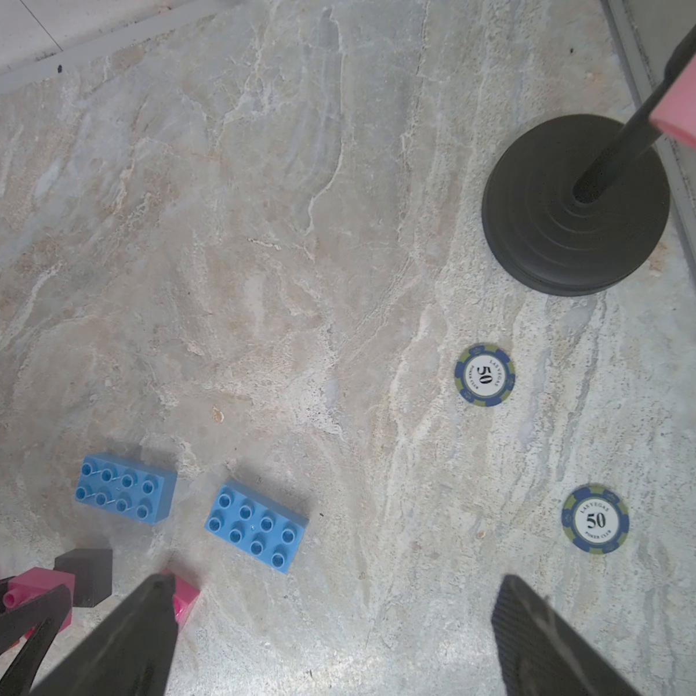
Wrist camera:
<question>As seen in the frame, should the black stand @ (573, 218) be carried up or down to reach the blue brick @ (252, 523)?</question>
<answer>Down</answer>
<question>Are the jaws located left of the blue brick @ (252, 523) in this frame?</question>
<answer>No</answer>
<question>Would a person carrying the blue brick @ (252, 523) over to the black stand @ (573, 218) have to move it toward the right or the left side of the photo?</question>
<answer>Right</answer>
